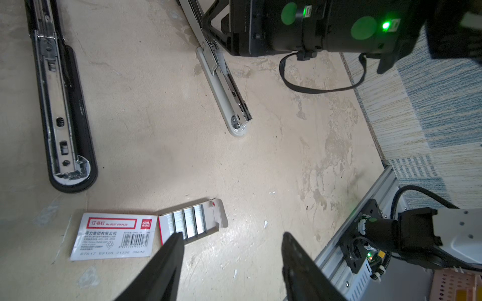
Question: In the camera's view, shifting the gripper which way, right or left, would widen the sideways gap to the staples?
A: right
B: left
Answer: A: right

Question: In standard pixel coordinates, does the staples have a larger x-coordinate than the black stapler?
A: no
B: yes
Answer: B: yes

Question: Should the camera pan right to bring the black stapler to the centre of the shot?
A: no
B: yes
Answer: A: no

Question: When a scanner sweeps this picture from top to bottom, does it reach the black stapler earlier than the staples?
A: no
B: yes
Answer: B: yes

